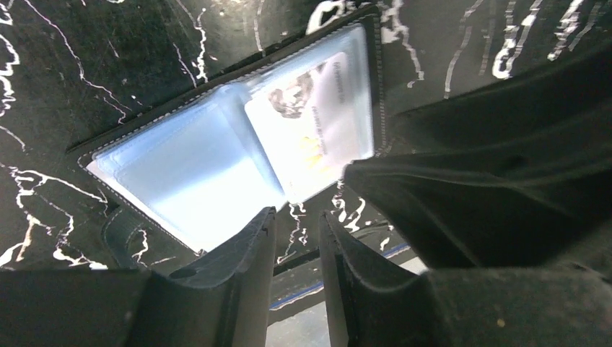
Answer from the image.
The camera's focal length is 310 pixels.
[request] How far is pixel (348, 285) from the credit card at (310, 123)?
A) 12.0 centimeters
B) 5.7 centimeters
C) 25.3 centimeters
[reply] A
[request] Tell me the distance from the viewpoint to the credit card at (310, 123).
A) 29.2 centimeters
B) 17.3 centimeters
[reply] B
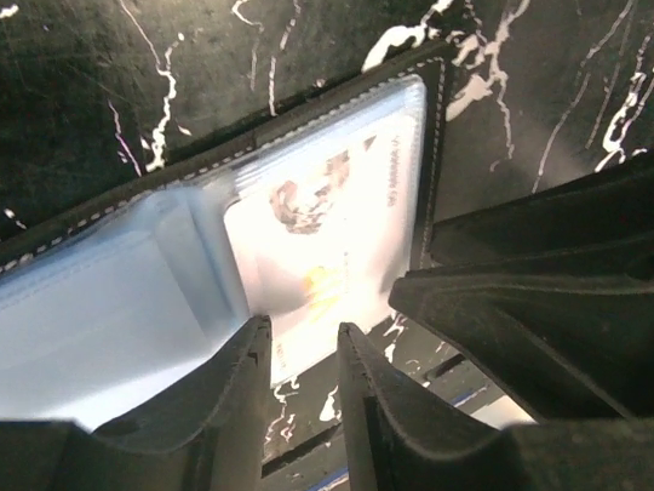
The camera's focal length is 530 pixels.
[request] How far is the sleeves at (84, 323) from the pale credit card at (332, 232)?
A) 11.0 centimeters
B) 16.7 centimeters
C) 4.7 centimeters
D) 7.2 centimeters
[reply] D
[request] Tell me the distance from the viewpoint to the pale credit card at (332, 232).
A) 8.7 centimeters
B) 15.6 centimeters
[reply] B
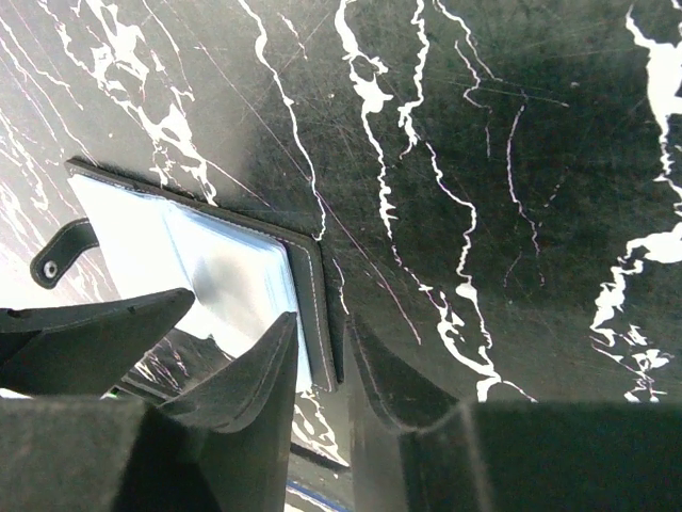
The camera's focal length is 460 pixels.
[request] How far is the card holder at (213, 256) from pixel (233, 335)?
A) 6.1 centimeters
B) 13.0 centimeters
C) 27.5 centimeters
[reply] A
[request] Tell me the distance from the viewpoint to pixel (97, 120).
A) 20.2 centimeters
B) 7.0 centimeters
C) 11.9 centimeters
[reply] A
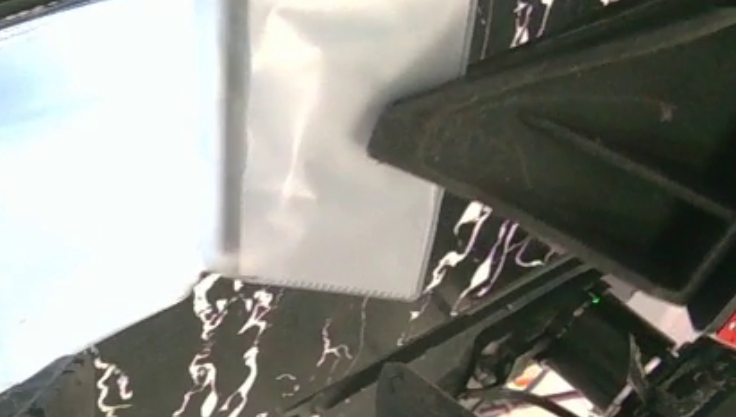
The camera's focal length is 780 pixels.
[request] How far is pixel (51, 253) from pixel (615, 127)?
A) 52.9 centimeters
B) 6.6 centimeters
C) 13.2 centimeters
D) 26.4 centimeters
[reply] C
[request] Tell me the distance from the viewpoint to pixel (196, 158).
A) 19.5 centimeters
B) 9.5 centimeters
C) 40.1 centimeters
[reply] A
